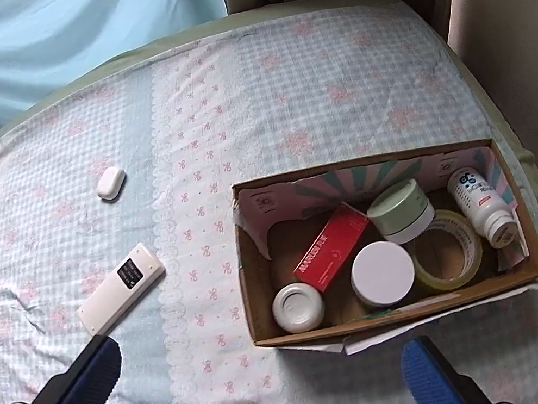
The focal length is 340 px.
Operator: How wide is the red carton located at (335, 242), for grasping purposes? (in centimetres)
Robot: It measures about 4.1 centimetres.
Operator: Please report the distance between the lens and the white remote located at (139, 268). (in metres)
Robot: Maybe 0.447 metres.
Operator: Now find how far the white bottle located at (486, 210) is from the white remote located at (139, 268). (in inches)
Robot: My estimate is 17.4 inches.
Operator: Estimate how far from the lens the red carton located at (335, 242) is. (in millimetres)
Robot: Somewhere near 368 millimetres.
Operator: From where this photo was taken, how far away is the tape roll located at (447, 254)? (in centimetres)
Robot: Roughly 36.9 centimetres from the viewpoint.
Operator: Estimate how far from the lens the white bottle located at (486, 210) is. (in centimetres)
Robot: 29.5 centimetres, roughly.
